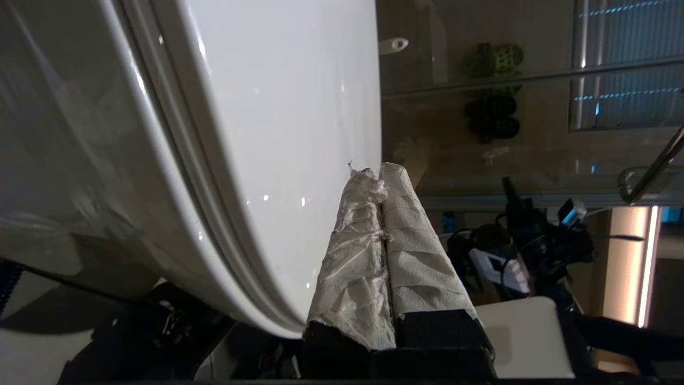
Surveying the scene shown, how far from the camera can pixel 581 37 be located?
4.723 feet

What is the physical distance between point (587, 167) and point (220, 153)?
1.765 m

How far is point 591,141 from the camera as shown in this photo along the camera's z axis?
1.513 m

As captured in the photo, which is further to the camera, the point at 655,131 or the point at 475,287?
the point at 655,131

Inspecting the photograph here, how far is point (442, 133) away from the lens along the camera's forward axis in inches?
68.61

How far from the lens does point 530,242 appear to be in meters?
0.652

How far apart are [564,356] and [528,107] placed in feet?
4.807

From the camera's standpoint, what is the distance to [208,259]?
241mm

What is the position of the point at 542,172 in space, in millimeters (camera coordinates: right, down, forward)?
(926, -123, 1602)

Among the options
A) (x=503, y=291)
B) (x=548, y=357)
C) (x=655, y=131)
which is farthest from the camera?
(x=655, y=131)

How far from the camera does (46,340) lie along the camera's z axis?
0.509 m

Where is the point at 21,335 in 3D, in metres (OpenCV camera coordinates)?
(-0.453, 0.191, 0.479)

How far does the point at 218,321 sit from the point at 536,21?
167.3 cm

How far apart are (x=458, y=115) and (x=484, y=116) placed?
11.8 cm

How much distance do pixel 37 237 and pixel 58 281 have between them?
75 millimetres

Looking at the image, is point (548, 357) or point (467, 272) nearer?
point (548, 357)

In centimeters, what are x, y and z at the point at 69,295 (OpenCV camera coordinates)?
(-43.5, 15.3, 54.1)

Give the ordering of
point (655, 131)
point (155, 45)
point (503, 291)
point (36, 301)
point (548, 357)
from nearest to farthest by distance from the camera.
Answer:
point (155, 45) → point (548, 357) → point (36, 301) → point (503, 291) → point (655, 131)

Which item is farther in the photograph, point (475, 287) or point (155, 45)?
point (475, 287)

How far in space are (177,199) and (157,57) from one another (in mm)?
84

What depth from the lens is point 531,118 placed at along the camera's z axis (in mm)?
1572

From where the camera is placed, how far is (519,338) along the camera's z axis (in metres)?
0.409

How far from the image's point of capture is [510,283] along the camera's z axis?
66.6cm
